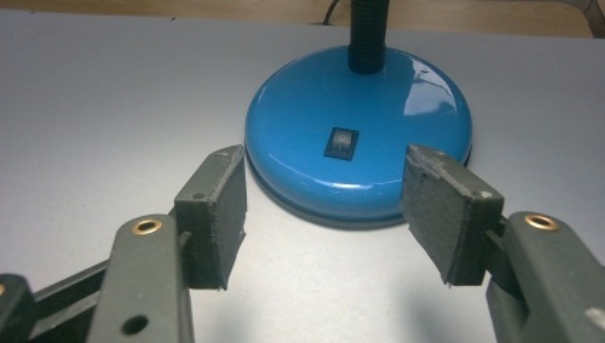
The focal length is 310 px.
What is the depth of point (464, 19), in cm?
31.5
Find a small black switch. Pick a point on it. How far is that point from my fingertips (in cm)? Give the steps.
Where the fingertips would meet: at (326, 189), depth ≈ 11.2 cm
Small black switch: at (343, 136), depth ≈ 17.4 cm
Forward = object depth − fingertip depth = 17.4 − 11.2 = 6.2 cm
Right of the fingertips ≈ 1.4 cm
Down from the fingertips ≈ -2.6 cm
Straight-line distance = √(forward² + right² + down²) = √(6.2² + 1.4² + (-2.6)²) = 6.9 cm
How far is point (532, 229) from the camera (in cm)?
6.5
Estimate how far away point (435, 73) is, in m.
0.203
